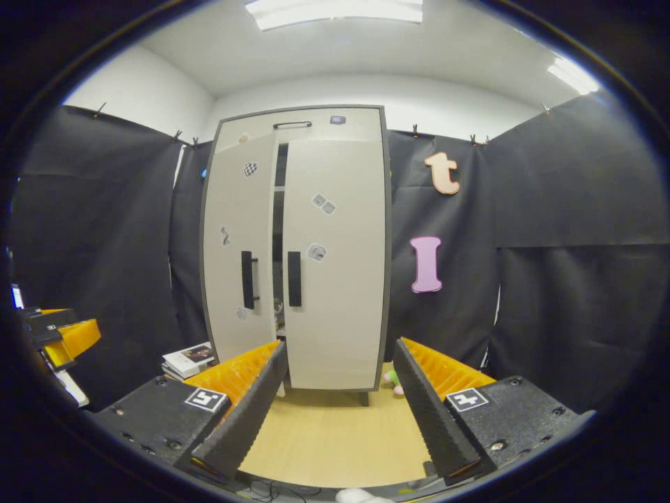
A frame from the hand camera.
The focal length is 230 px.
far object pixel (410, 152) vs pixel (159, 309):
pixel (410, 152)
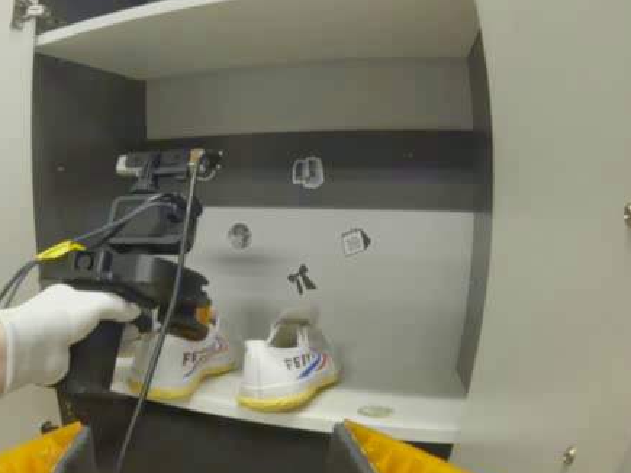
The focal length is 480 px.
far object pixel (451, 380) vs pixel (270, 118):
pixel (270, 118)
